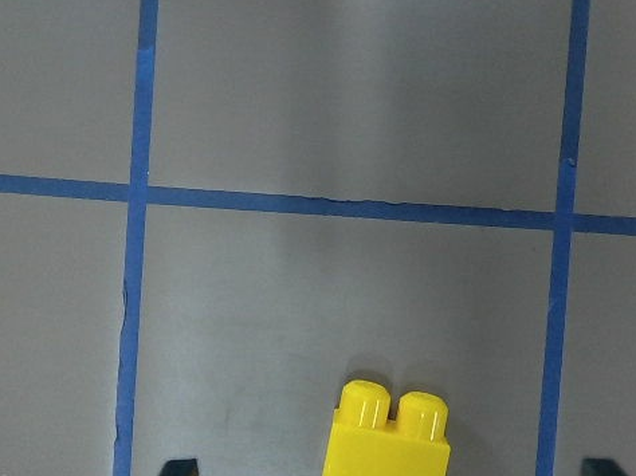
### Tell me the distance from the viewpoint to point <332, 262>. No need to be exact.
35 cm from the camera.

### From where this photo was taken, how far away is point <450, 432>? No need to be exact.
Roughly 35 cm.

### How far back from the lens is point <460, 192>? No need to be exact.
Somewhere near 35 cm.

### How far does the camera sit from point <279, 326>? No need to be exact.
That's 35 cm.

### Point <490, 221> — depth? No need to be exact.
Roughly 35 cm.

### Tell me how far into the scene point <251, 12> sits, measured from the camera. No need to be exact.
About 35 cm from the camera.

### If you measured straight from point <490, 221> to point <179, 362> with a ruler, what would you get? No need to be exact.
I'd say 19 cm.

### Distance between point <450, 432> and point <460, 192> please
No need to be exact.
About 14 cm, straight-line.

